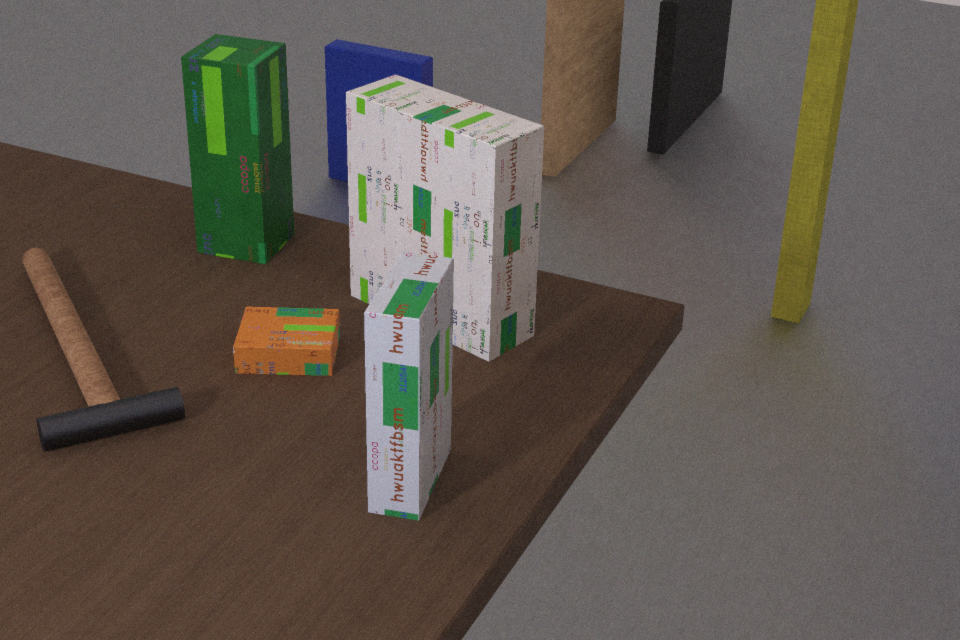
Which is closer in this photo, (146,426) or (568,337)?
(146,426)

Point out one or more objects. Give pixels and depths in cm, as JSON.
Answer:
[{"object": "box", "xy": [287, 341], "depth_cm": 120.5}]

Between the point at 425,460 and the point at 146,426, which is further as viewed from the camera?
the point at 146,426

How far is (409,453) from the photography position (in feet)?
3.323

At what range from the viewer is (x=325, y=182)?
371.4 centimetres

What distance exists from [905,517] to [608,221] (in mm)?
1259

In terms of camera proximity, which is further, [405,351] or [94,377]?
[94,377]

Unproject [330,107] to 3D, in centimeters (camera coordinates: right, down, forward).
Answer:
(-38.1, -54.1, 363.1)

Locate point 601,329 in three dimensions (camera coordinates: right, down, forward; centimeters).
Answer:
(11.0, 0.9, 129.0)

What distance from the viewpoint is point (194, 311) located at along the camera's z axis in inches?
51.23

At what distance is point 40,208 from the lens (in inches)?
58.29

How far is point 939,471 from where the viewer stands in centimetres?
265.5

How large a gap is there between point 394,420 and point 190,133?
46.7 centimetres

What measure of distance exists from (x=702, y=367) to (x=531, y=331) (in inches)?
68.48

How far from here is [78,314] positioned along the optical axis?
1.291m

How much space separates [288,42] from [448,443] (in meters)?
3.743

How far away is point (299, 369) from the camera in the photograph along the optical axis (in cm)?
120.7

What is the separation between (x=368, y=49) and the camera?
3535mm
